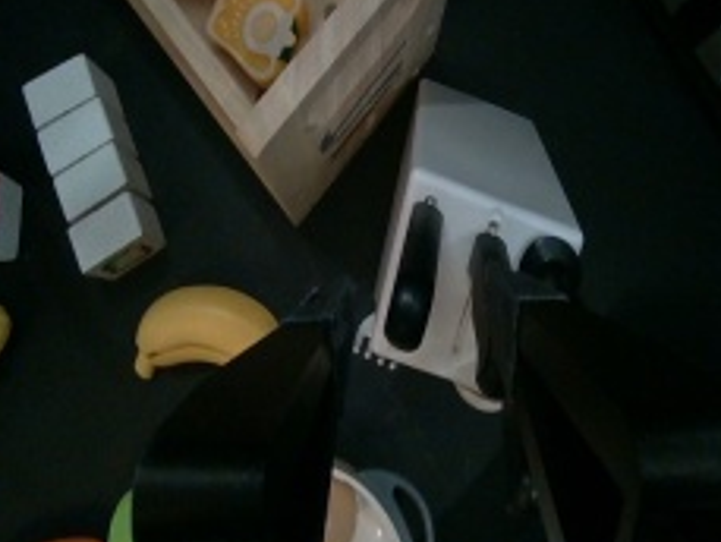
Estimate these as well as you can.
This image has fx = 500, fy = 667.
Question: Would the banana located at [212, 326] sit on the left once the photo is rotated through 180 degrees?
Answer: No

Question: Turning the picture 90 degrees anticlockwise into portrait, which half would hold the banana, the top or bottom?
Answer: Bottom

